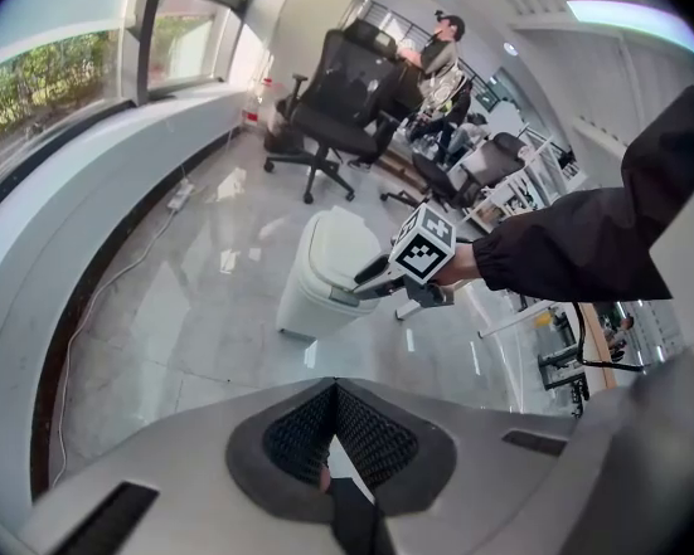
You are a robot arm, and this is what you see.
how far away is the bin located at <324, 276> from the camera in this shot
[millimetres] ~369 millimetres.
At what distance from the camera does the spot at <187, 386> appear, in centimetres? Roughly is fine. ~41 centimetres.
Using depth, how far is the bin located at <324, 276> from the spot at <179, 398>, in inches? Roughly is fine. ~23 inches.
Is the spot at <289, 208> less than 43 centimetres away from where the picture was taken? No.
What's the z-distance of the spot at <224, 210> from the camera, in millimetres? ~789 millimetres.
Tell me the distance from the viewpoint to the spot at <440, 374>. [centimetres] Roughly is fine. ~91 centimetres.
